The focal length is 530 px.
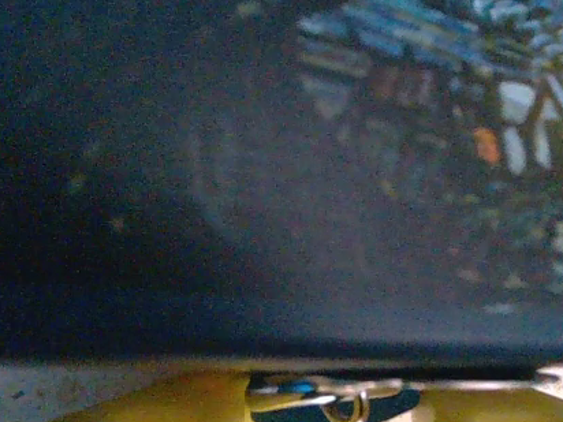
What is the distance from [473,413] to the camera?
0.225 feet

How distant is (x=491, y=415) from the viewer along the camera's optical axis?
69 mm

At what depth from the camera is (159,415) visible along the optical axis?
74mm

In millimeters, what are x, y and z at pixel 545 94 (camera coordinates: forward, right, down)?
(41, 21, -9)

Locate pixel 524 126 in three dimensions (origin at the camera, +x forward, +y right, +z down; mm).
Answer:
(39, 19, -7)

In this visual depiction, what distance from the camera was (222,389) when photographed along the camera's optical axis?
0.260ft

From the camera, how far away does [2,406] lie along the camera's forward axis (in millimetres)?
87

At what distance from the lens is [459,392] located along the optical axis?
7.4 cm

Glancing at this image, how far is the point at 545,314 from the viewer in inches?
1.36

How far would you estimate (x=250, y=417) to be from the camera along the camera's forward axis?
78 mm

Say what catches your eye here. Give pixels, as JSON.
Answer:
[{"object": "small silvery padlock", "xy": [330, 398]}]
